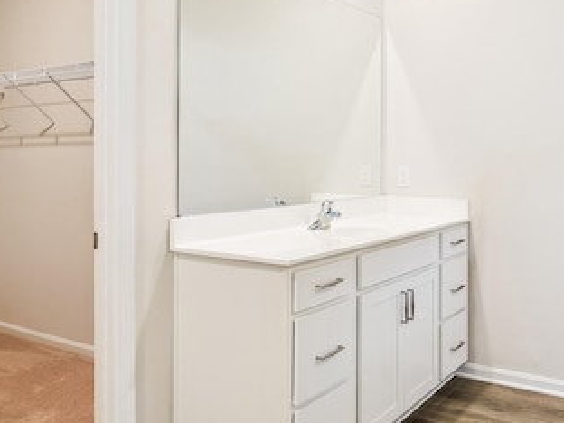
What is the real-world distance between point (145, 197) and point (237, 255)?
1.33 ft

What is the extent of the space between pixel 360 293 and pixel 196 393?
2.19 ft

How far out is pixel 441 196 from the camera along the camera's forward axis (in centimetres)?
316

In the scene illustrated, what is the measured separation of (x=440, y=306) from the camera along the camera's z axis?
275cm

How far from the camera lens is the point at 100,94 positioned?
205 cm

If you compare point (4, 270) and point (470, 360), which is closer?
point (470, 360)

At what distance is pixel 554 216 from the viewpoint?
2.76 meters

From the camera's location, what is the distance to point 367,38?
3.23 metres

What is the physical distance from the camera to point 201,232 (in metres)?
2.31

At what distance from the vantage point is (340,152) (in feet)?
10.3

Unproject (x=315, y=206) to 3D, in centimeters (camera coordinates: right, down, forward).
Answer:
(18, -3, 294)

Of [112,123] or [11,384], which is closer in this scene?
[112,123]

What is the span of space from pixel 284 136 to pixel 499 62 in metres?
1.20

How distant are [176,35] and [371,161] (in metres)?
1.46

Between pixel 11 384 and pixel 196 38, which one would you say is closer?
pixel 196 38

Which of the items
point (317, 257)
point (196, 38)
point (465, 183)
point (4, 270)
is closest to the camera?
point (317, 257)

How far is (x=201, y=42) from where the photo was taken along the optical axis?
7.65ft

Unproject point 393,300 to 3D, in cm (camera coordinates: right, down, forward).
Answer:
(46, 37, 238)

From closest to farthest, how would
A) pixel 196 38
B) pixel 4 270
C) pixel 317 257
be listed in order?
pixel 317 257
pixel 196 38
pixel 4 270

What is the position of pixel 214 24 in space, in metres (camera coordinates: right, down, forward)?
(-0.27, -0.76, 2.38)

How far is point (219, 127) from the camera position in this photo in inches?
96.4

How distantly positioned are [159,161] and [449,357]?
1676 millimetres

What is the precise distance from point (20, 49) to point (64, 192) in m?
1.04
